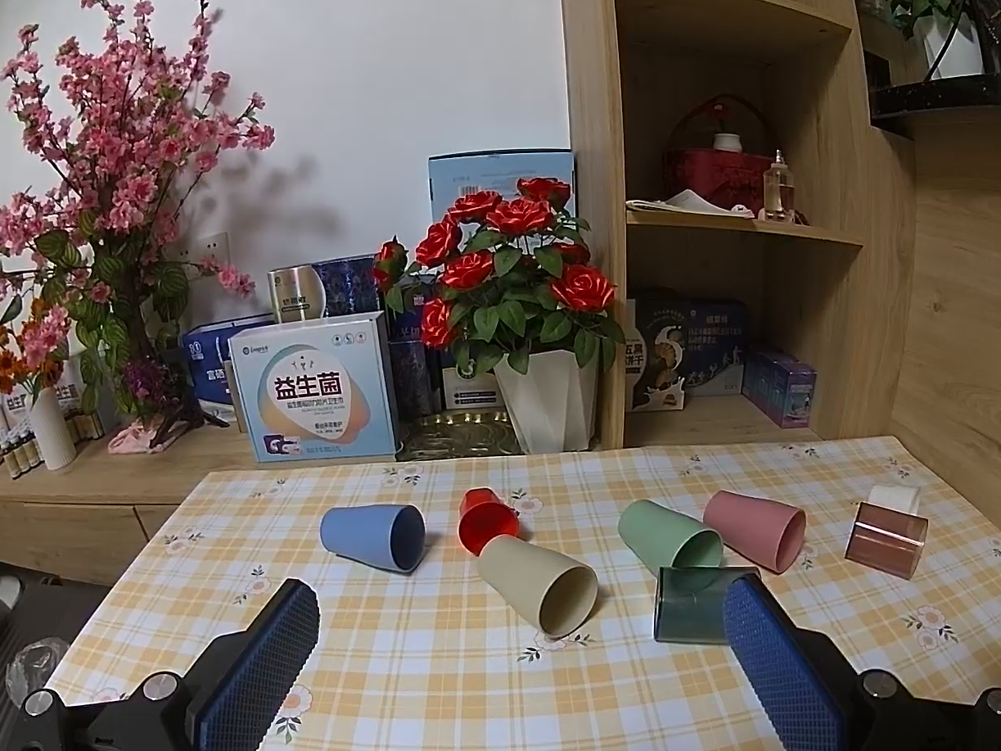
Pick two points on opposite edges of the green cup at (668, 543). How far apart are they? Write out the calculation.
Actual size: about 6.6 cm
Opposite edges: (656, 575), (681, 513)
Size in pixels = sqrt((681 - 656)^2 + (575 - 513)^2) = 67 px
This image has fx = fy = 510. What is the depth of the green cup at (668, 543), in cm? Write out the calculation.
Depth = focal length * actual size / size in pixels = 510 * 6.6 / 67 = 50.2 cm
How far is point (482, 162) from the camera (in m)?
0.824
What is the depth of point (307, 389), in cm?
78.5
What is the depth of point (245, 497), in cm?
67.0
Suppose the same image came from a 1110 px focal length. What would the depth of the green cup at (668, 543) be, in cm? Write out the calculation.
Depth = focal length * actual size / size in pixels = 1110 * 6.6 / 67 = 109.3 cm
